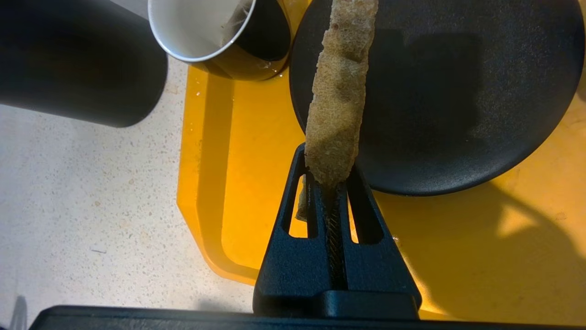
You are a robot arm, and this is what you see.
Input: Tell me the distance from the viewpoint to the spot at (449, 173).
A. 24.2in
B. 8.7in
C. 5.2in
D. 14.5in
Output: B
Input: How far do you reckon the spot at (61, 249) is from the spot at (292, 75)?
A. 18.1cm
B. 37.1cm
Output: B
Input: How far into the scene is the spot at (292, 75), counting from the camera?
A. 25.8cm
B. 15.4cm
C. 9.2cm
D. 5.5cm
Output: A
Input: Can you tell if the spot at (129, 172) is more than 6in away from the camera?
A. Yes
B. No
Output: A
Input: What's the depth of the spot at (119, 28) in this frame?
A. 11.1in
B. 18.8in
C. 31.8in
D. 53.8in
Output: A
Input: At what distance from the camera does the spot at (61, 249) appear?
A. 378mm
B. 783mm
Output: A
